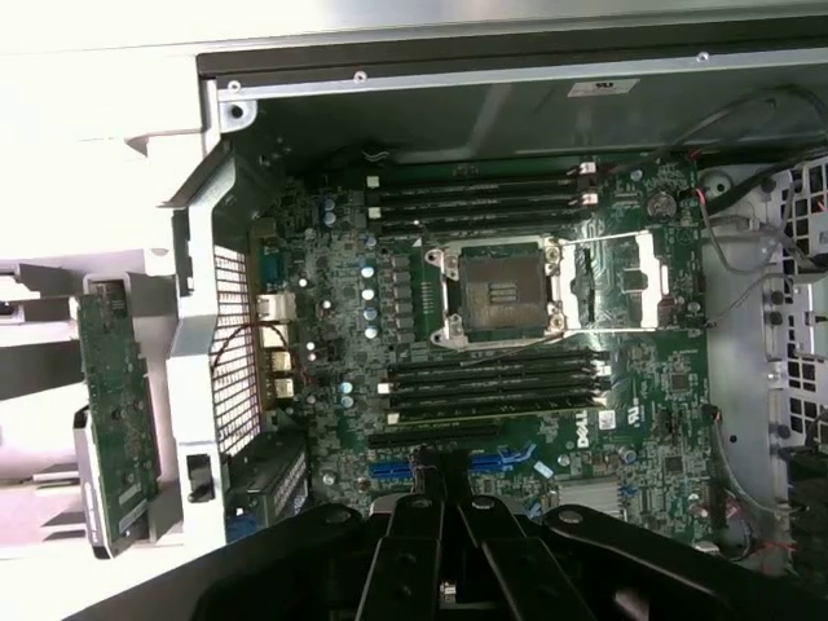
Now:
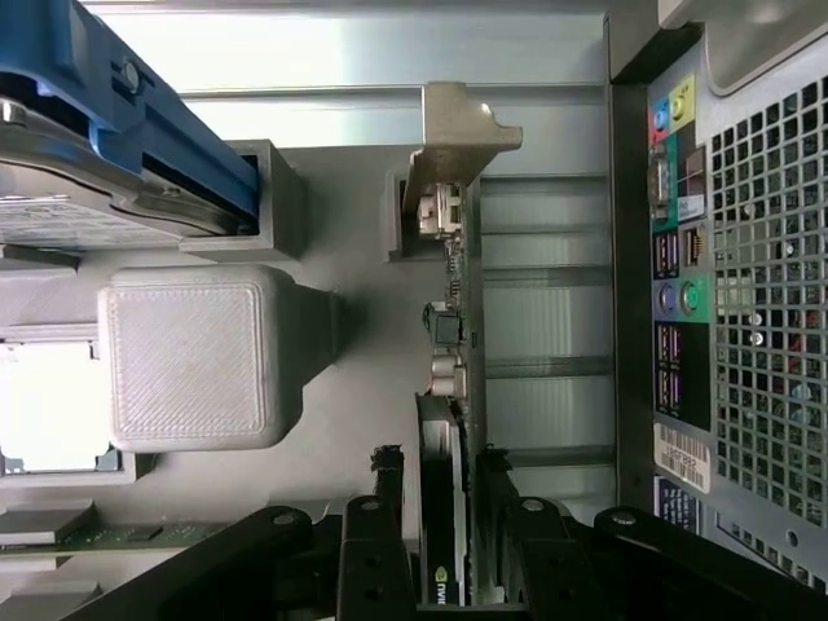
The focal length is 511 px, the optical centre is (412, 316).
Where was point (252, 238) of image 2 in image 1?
[12, 317]
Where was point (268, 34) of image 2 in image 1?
[43, 185]
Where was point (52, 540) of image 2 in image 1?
out of view
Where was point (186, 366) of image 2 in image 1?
out of view
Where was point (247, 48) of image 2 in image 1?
[32, 194]
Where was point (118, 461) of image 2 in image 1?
out of view
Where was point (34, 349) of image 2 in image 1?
out of view
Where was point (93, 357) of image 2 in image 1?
out of view
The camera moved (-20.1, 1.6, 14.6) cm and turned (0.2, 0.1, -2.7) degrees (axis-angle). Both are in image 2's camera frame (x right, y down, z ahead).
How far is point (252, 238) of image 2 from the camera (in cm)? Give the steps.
In image 1: (12, 317)
Lens distortion: small
With the camera's turn undone = (12, 317) rotated by (-0.2, -0.1, 2.7) degrees = (11, 300)
Shift in x = 11 - 252 = -241 px
Pixels from centre = 11 - 412 = -401 px
Depth = (focal length · move right - pixels from centre · move ahead) / shift = (511 · (-20.1) - (-401) · 14.6) / (-241) = (-10271.1 - (-5854.6)) / (-241) = -4416.5 / (-241) = 18.3 cm
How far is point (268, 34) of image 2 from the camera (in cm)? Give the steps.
In image 1: (43, 185)
Lens distortion: small
With the camera's turn undone = (43, 185) rotated by (-0.2, -0.1, 2.7) degrees = (49, 169)
Shift in x = 49 - 268 = -219 px
Pixels from centre = 49 - 412 = -363 px
Depth = (focal length · move right - pixels from centre · move ahead) / shift = (511 · (-20.1) - (-363) · 14.6) / (-219) = (-10271.1 - (-5299.8)) / (-219) = -4971.3 / (-219) = 22.7 cm
